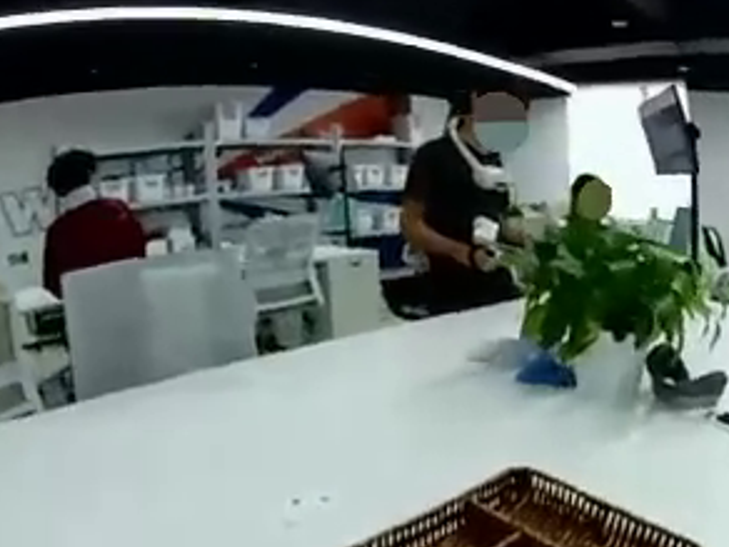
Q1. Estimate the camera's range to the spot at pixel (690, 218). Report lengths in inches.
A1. Around 76.2 in.

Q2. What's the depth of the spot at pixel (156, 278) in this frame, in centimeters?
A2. Around 117.9 cm.

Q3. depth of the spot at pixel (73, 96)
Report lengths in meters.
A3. Around 4.437 m.

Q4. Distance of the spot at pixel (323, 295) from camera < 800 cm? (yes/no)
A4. Yes.

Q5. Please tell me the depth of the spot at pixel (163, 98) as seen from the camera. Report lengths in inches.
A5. Around 193.3 in.

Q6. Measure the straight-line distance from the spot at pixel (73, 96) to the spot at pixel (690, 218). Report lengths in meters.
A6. Around 5.095 m.

